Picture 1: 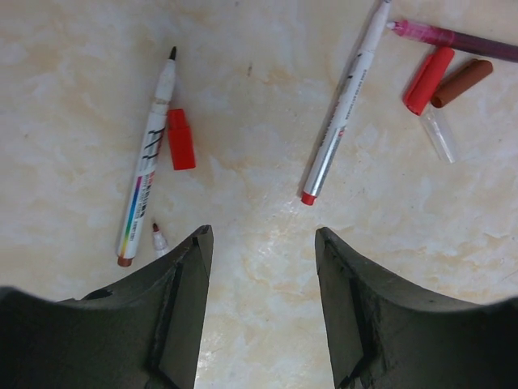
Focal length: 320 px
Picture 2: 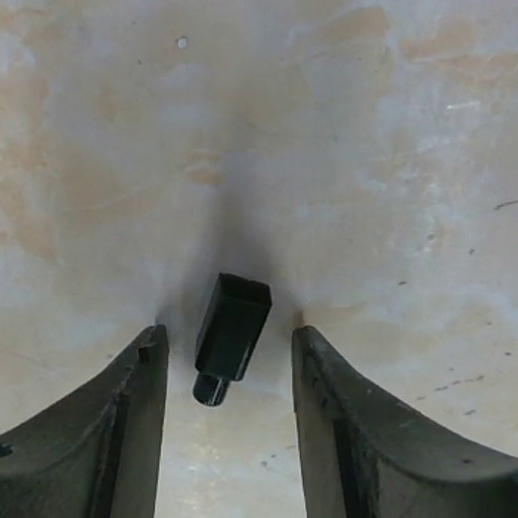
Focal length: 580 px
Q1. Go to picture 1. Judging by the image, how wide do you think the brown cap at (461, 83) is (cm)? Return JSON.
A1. {"answer_cm": 1.4}

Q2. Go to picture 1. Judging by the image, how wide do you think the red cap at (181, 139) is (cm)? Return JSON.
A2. {"answer_cm": 1.3}

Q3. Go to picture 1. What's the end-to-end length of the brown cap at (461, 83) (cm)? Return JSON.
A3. {"answer_cm": 4.3}

